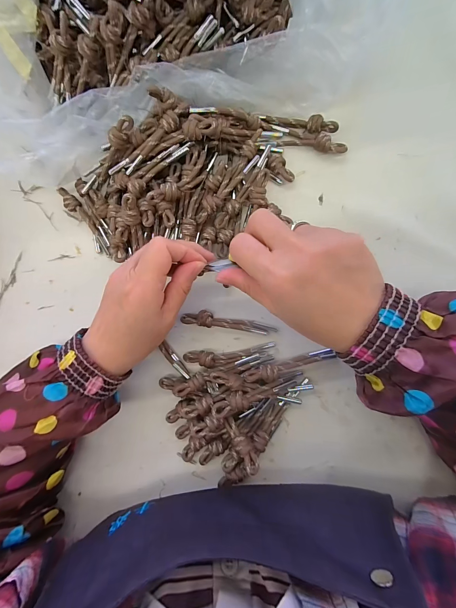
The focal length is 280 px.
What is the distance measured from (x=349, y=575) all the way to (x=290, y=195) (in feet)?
0.98

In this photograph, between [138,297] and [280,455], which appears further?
[280,455]

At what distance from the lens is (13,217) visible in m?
0.32

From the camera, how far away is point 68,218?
12.34 inches

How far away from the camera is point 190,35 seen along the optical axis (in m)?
0.27

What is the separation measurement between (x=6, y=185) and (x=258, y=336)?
333 millimetres

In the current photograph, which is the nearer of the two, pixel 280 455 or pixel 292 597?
pixel 292 597

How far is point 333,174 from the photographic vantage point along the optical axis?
0.29 meters

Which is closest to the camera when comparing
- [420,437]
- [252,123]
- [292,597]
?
[292,597]

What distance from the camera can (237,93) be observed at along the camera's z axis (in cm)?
26.5

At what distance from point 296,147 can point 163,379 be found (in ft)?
0.89

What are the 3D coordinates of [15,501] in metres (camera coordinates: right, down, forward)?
(-0.174, 0.161, 0.230)

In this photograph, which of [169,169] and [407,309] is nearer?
[407,309]

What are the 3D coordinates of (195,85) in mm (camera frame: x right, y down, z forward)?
(-30, -204, 262)

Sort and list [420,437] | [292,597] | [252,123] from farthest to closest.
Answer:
[252,123], [420,437], [292,597]

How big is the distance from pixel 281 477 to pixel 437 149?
1.155ft

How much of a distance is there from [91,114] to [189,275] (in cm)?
17.4

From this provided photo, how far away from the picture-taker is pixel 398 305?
18.2cm

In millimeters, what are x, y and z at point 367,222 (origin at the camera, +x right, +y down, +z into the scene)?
(137, -80, 277)

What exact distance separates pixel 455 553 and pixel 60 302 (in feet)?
1.28

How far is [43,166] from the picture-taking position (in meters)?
0.29

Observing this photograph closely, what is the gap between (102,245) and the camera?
0.986 feet

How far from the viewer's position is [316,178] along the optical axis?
289mm
